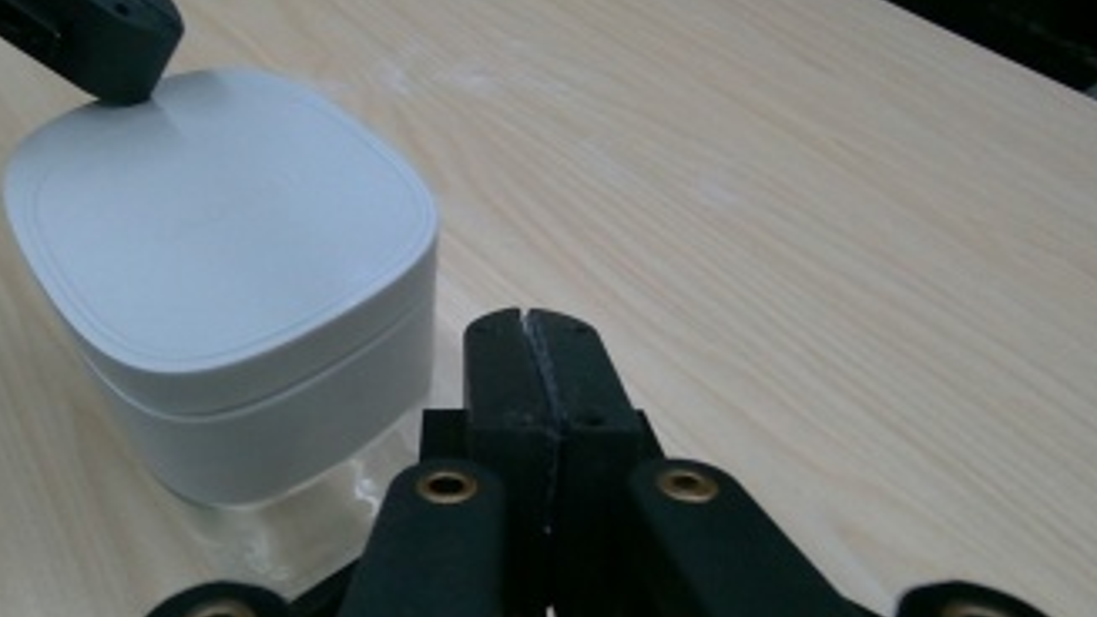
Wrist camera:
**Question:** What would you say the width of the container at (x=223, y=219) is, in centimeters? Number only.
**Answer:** 7.1

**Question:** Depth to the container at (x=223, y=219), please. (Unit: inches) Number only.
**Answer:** 5.6

